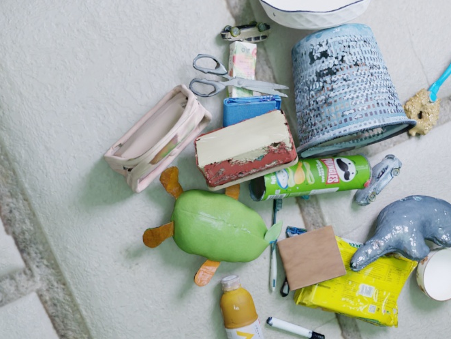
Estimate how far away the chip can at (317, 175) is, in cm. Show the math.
Edges: (248, 184), (371, 169)
Physical span across the line of sight ~ 23.2 cm
Span in the image = sqrt((371 - 248)**2 + (184 - 169)**2) = 124 px
Focal length ~ 630 px
Depth = focal length * physical span / span in the image = 630 * 23.2 / 124 = 117.9 cm
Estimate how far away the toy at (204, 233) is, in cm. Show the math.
Edges: (160, 176), (261, 254)
Physical span across the line of sight ~ 23.4 cm
Span in the image = sqrt((261 - 160)**2 + (254 - 176)**2) = 128 px
Depth = focal length * physical span / span in the image = 630 * 23.4 / 128 = 115.2 cm
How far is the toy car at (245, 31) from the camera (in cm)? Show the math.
Edges: (221, 30), (269, 33)
Physical span across the line of sight ~ 8.7 cm
Span in the image = sqrt((269 - 221)**2 + (33 - 30)**2) = 48 px
Depth = focal length * physical span / span in the image = 630 * 8.7 / 48 = 114.2 cm
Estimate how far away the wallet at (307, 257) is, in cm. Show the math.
Edges: (283, 266), (339, 249)
Physical span across the line of sight ~ 11.1 cm
Span in the image = sqrt((339 - 283)**2 + (266 - 249)**2) = 59 px
Depth = focal length * physical span / span in the image = 630 * 11.1 / 59 = 118.5 cm
